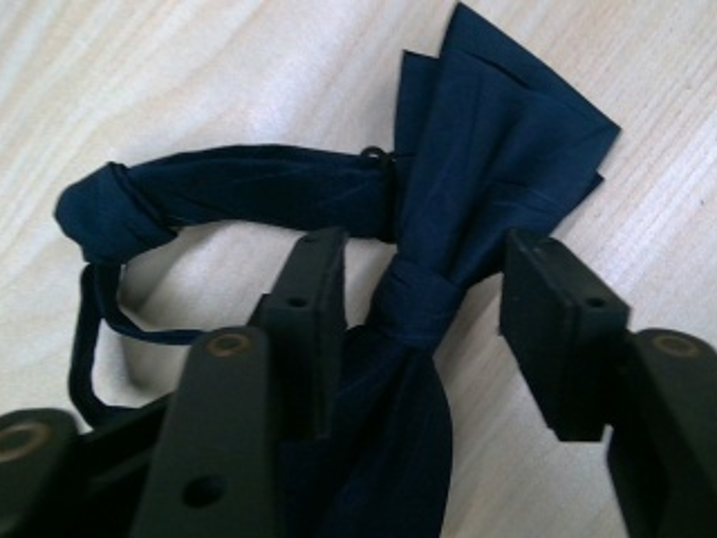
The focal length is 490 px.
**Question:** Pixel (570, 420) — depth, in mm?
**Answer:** approx. 74 millimeters

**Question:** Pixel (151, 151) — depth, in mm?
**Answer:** approx. 129 millimeters

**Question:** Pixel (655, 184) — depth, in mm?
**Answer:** approx. 114 millimeters

